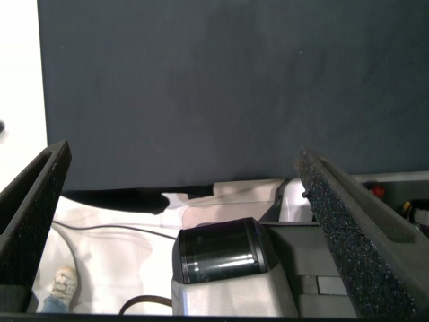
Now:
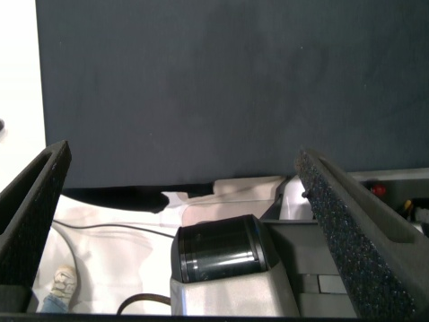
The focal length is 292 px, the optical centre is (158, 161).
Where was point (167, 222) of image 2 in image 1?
[167, 223]
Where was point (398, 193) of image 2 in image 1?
[397, 194]
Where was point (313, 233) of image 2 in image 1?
[312, 235]
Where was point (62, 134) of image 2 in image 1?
[63, 136]
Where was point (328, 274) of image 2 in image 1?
[326, 276]
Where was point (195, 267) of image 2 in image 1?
[196, 269]
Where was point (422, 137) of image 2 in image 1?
[419, 141]
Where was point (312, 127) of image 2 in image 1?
[311, 131]
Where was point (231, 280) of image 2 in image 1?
[231, 281]
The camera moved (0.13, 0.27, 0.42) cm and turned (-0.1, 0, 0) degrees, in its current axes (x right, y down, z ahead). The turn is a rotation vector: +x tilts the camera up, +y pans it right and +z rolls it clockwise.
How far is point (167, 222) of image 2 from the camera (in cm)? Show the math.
Same point in image 1: (167, 223)
Lens distortion: small
With the camera's turn undone = (167, 223) rotated by (0.1, 0, 0) degrees = (167, 222)
Shift in x = 167 - 167 = 0 px, too small to triangulate
Depth by eye ≈ 115.7 cm
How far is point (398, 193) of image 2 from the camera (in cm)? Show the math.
Same point in image 1: (397, 194)
Lens distortion: small
With the camera's turn undone = (397, 194) rotated by (0.1, 0, 0) degrees = (397, 193)
Shift in x = 397 - 398 = -1 px, too small to triangulate
Depth by eye ≈ 71.6 cm
